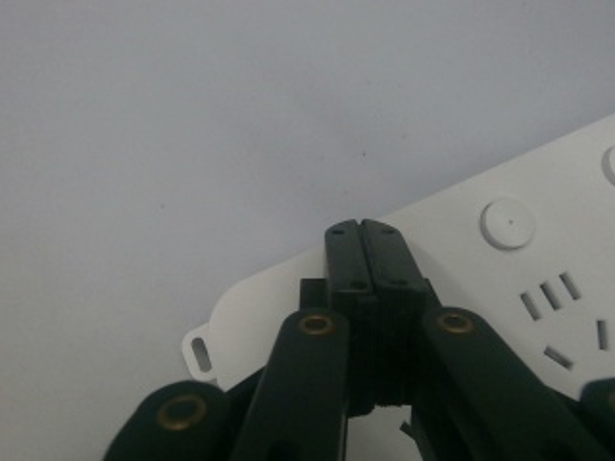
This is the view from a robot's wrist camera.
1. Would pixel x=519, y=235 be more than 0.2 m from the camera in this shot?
No.
